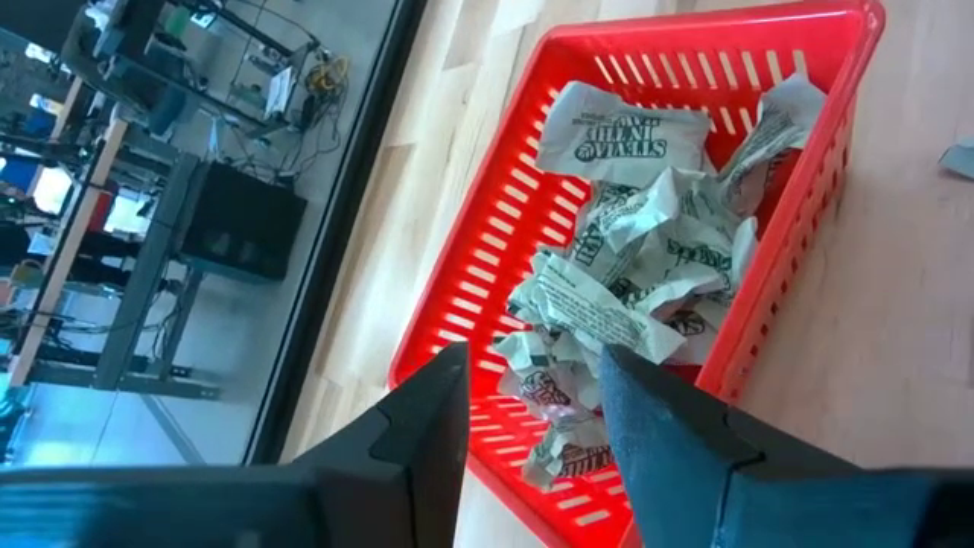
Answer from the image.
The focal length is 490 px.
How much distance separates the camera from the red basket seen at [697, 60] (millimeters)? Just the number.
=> 152
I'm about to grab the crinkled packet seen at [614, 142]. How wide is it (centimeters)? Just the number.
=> 2.7
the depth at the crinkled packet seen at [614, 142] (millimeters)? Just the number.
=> 180
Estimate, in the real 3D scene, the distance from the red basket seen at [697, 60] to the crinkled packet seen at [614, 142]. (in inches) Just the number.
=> 1.5
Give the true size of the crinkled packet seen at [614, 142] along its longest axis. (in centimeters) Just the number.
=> 5.7
